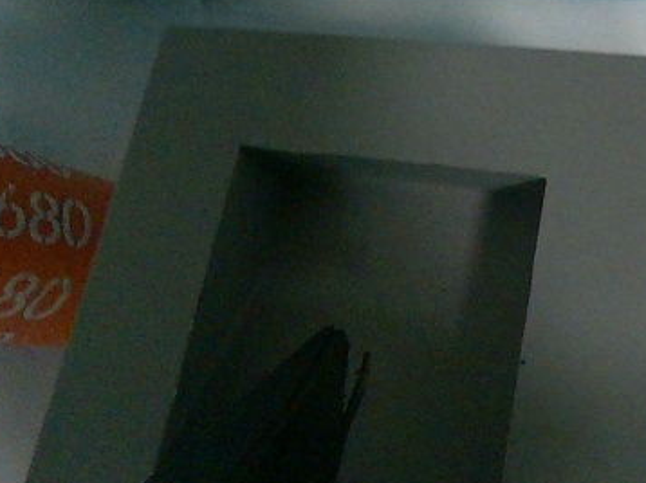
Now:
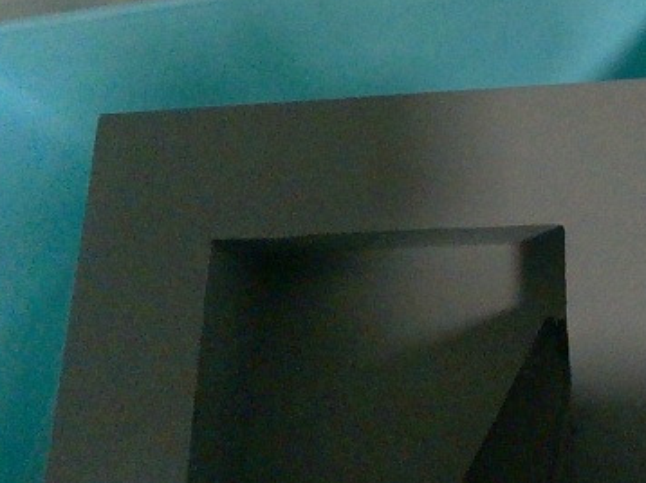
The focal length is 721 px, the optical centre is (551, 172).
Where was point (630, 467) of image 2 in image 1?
moved
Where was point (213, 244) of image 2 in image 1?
on the gripper
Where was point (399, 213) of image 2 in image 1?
moved
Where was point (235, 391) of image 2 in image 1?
on the gripper
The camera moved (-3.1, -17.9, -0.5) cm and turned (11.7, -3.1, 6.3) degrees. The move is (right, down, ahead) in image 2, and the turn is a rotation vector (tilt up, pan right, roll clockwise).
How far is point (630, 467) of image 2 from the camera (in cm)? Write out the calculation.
Match in image 1: it moved, so can't triangulate
Depth by eye: about 8.2 cm
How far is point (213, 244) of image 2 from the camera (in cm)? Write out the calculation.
Match in image 1: it moves with the camera, so can't triangulate
Depth by eye: about 9.6 cm
